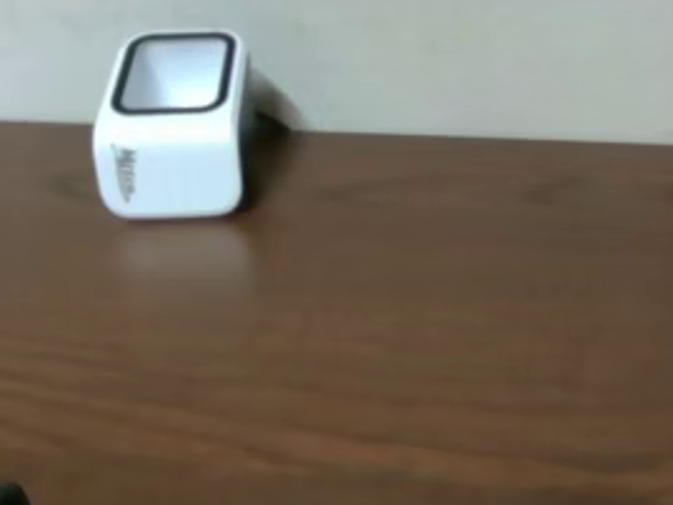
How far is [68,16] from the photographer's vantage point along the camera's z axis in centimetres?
63.6

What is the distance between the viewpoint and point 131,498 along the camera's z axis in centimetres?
32.6

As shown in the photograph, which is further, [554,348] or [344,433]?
[554,348]

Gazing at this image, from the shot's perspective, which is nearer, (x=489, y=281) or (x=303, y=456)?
(x=303, y=456)

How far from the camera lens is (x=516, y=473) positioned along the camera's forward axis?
31.5 cm

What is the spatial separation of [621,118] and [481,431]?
0.32 metres

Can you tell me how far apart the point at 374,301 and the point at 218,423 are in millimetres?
109

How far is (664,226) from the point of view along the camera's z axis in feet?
1.54

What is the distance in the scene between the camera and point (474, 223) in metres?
0.49

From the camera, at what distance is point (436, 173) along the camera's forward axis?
0.55 m

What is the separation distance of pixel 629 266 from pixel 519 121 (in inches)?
7.29

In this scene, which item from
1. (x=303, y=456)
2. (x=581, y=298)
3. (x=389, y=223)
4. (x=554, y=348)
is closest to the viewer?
(x=303, y=456)

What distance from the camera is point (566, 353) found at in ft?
1.23

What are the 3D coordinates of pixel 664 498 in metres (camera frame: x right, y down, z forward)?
(0.125, 0.094, 0.295)

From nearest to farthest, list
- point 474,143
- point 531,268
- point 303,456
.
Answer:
point 303,456
point 531,268
point 474,143

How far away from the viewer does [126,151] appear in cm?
50.0

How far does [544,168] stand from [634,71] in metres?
0.09

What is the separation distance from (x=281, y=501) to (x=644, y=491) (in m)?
0.14

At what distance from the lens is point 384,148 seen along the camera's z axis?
59.6cm

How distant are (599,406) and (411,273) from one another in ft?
0.46

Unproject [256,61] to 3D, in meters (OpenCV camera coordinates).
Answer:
(-0.057, -0.142, 0.615)

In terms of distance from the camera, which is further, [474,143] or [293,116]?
[293,116]

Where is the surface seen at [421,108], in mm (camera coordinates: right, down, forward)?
(64, -107, 599)
